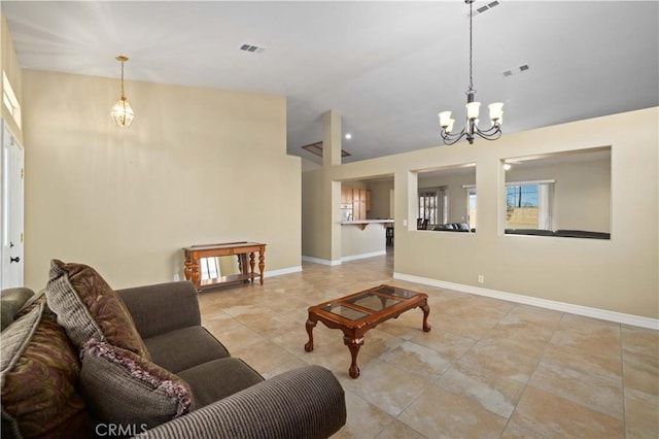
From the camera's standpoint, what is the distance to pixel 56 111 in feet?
12.3

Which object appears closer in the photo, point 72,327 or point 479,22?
point 72,327

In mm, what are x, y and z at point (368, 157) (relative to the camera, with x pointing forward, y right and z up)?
(9180, 1231, 1986)

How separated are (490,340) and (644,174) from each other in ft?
8.13

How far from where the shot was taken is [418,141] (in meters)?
7.52

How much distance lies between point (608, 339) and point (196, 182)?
557 cm

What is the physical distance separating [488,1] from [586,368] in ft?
11.8

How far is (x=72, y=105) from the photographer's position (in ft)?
12.6

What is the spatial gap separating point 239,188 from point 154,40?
96.9 inches

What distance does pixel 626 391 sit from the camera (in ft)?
6.59

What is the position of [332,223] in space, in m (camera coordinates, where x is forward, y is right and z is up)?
(6.64, 0.06, -0.08)

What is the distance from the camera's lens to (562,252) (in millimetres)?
3600

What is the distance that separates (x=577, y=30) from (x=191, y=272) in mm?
5976

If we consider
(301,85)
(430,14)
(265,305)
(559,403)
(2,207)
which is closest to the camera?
(559,403)

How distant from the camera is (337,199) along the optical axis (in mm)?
6684

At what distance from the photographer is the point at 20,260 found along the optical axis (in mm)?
3361

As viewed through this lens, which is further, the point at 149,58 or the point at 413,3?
the point at 149,58

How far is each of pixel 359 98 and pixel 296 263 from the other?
11.8 feet

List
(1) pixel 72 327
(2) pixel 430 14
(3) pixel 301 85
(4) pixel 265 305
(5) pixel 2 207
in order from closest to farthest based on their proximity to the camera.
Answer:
(1) pixel 72 327 < (5) pixel 2 207 < (2) pixel 430 14 < (4) pixel 265 305 < (3) pixel 301 85

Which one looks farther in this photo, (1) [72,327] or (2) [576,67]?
(2) [576,67]

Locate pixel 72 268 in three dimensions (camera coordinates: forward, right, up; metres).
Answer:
(1.16, -1.03, -0.20)

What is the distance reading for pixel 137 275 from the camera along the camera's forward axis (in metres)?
4.29

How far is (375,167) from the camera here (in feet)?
18.5
